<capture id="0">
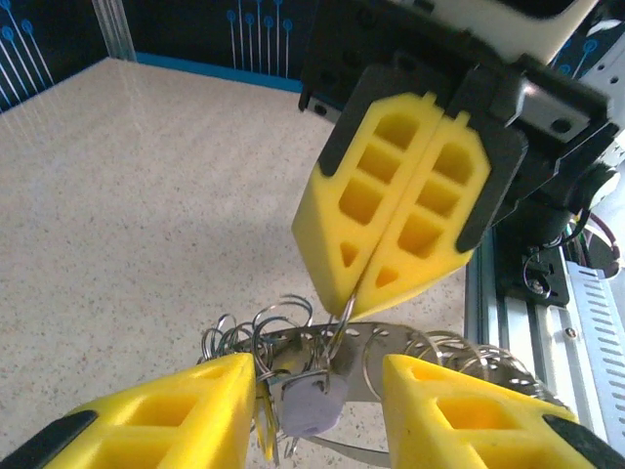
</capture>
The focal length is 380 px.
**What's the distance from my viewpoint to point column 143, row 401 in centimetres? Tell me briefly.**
Point column 143, row 401 sits about 6.9 cm away.

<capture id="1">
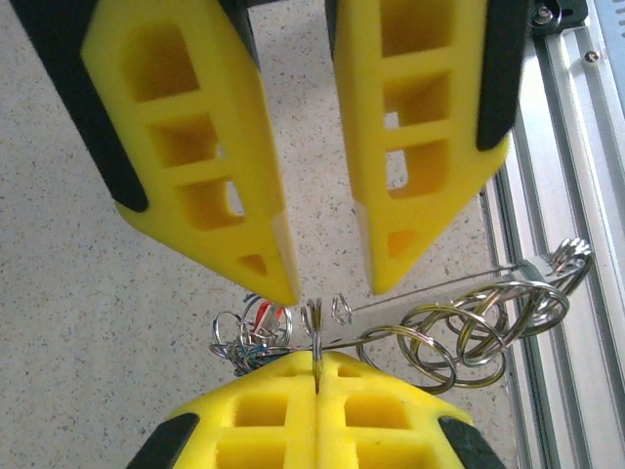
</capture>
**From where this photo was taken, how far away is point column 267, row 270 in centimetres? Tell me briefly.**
The camera is 7.6 cm from point column 267, row 270.

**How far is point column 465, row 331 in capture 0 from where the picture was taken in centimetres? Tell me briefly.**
Approximately 35.9 cm.

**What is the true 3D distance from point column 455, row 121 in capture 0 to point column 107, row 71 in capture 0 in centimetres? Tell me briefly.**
Best guess: 78.3 cm.

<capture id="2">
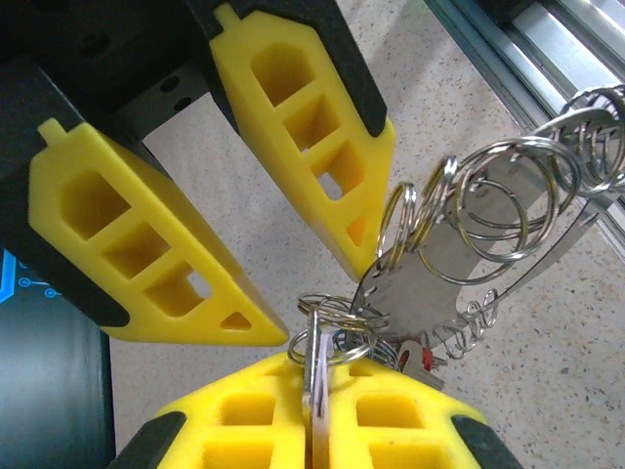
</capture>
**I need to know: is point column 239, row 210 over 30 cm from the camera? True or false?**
True

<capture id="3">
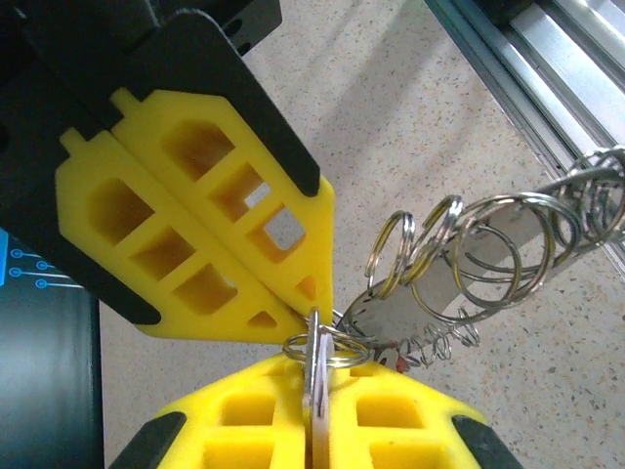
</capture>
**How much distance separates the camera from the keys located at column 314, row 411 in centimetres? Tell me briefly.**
Looks like 6.2 cm.

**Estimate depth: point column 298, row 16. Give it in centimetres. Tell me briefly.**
Estimated at 49.1 cm.

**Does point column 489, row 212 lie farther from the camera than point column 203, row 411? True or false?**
True

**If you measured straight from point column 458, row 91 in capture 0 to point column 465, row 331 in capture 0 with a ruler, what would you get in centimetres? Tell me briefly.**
Around 30.1 cm.

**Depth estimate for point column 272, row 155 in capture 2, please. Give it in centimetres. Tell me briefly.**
About 8.2 cm from the camera.

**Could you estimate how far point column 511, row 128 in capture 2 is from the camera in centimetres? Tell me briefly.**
Its depth is about 29.7 cm.

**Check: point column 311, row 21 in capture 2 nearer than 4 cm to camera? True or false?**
False

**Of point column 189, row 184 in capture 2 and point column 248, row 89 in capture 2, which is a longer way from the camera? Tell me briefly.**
Looks like point column 189, row 184 in capture 2.

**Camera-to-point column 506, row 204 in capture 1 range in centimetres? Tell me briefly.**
About 29.1 cm from the camera.

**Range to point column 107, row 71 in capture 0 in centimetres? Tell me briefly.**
It's about 70.7 cm away.

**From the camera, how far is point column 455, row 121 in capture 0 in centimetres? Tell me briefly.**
About 10.9 cm from the camera.

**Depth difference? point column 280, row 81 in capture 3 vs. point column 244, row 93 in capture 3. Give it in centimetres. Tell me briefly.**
Depth difference is 41.9 cm.

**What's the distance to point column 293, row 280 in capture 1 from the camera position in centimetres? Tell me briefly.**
Approximately 8.2 cm.

